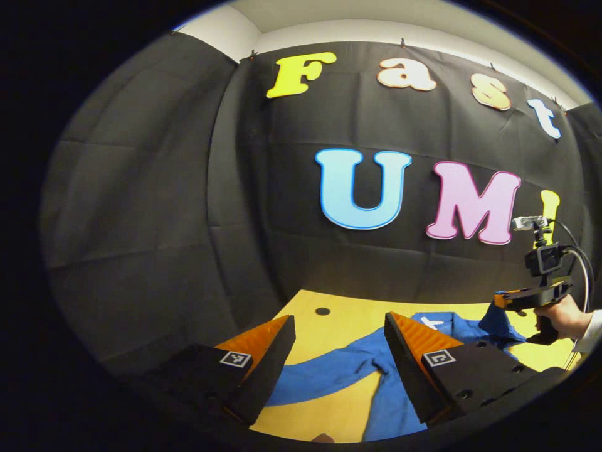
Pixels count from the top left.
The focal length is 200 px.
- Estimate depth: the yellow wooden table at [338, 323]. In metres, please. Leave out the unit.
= 0.593
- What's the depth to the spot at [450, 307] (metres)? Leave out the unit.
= 0.597
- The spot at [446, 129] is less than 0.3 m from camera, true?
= No.
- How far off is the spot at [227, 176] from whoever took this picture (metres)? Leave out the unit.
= 0.778
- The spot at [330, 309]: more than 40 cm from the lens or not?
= Yes.
